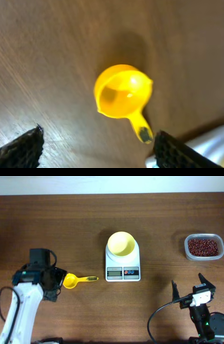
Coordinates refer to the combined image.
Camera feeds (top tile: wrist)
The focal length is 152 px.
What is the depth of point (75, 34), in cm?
16.7
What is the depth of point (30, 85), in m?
0.178
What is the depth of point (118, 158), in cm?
25.4
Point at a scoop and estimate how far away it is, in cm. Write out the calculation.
Location: (124, 91)
Endpoints: (118, 118), (147, 76)
Size in the image = sqrt((147 - 118)^2 + (118 - 76)^2) = 51 px
True size ≈ 6.2 cm
Distance = focal length * true size / size in the image = 152 * 6.2 / 51 = 18.5 cm
